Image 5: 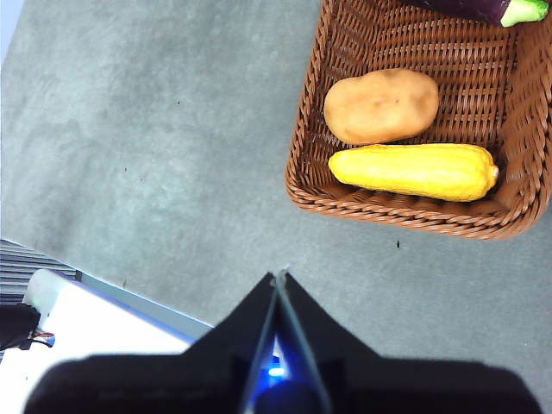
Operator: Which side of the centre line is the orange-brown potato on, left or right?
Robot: Right.
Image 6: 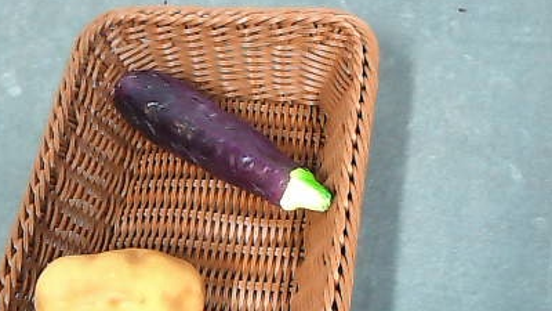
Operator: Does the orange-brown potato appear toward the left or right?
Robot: Left.
